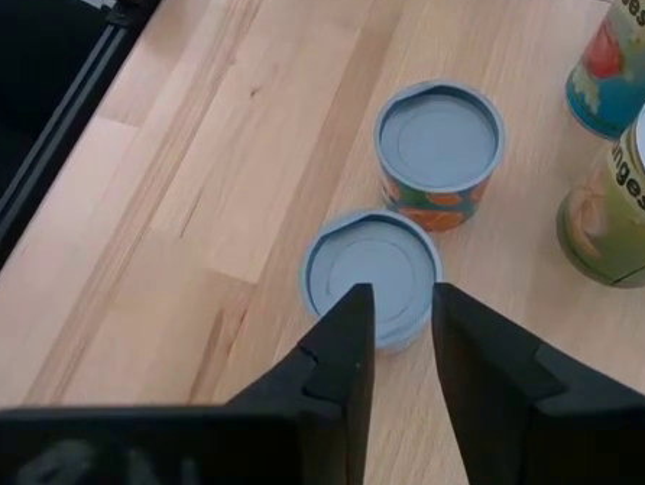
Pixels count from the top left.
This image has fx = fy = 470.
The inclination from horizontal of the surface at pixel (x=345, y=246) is 9°.
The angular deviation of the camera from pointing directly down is 20°.
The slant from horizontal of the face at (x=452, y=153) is 2°.
